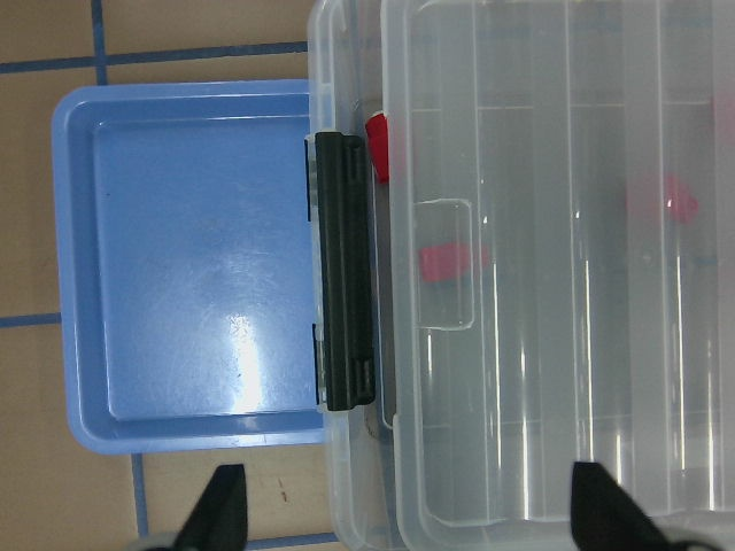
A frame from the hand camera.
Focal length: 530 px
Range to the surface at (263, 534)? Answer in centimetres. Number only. 51
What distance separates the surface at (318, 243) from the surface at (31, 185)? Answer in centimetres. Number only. 33
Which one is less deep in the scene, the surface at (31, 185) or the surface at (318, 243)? surface at (318, 243)
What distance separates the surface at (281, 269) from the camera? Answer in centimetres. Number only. 51
